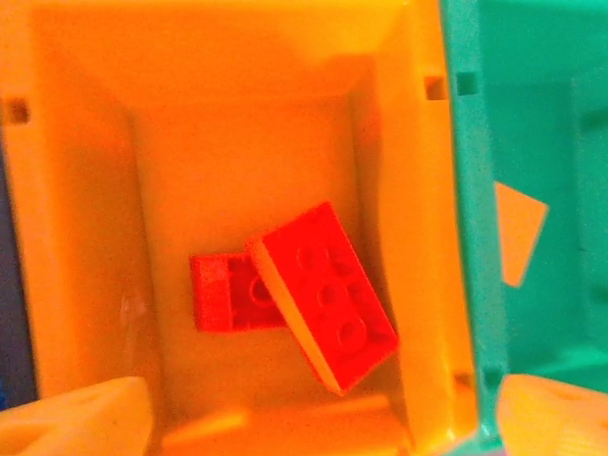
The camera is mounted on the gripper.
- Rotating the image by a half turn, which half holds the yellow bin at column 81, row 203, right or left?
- Right
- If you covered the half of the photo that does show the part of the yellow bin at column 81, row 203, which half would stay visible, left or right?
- Right
